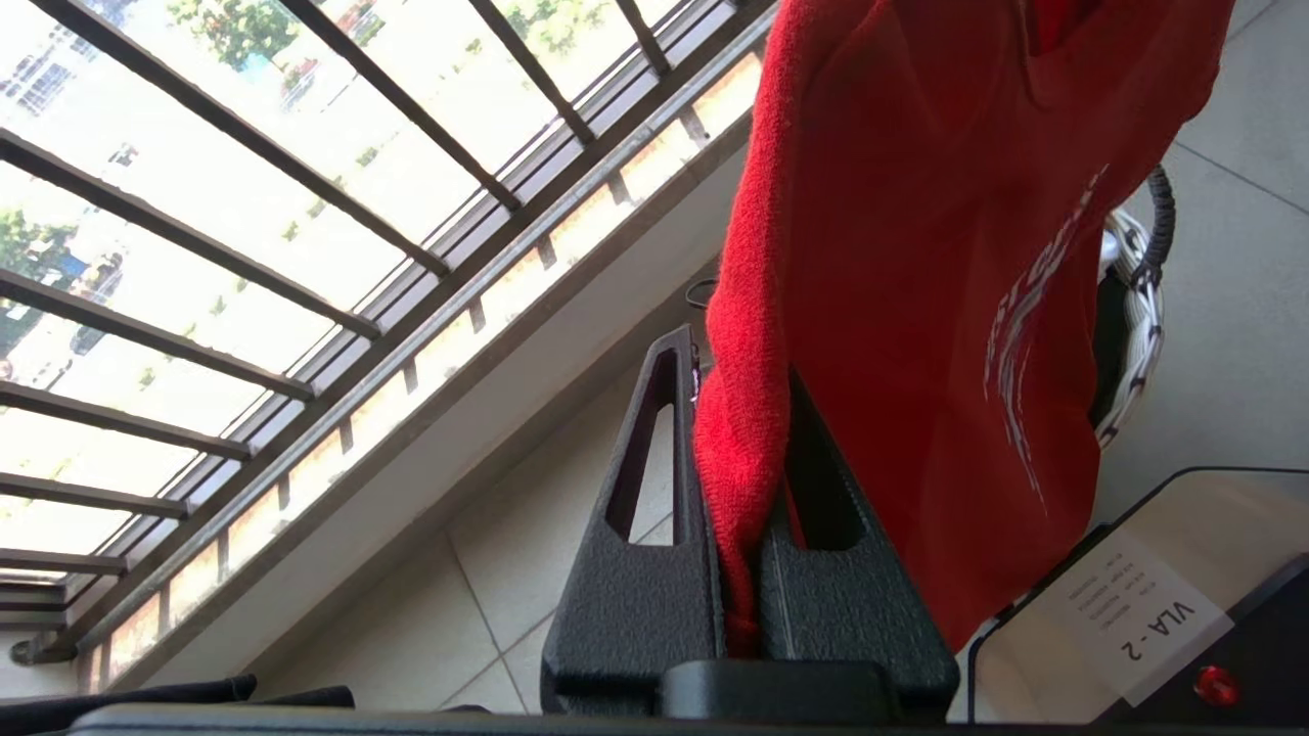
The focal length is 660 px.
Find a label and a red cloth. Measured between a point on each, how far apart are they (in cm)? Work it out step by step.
Label: pixel (1142, 622), depth ≈ 52.6 cm
Red cloth: pixel (952, 149), depth ≈ 12.3 cm
Gap in the image plane ≈ 41.2 cm
Depth gap = 52.6 - 12.3 = 40.3 cm
Total distance = √(gap in the image plane² + depth gap²) = √(41.2² + 40.3²) = 57.6 cm
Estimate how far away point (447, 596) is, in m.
1.107
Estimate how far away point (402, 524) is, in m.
1.079
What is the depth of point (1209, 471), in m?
0.544
